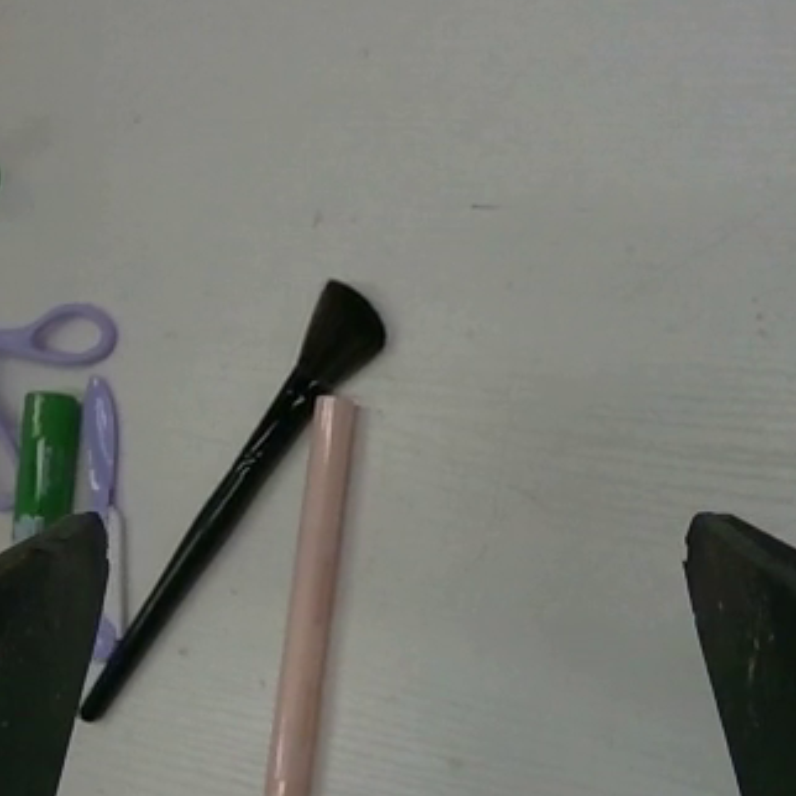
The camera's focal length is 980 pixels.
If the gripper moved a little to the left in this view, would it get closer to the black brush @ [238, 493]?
yes
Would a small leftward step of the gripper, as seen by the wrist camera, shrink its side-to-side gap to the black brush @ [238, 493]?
yes
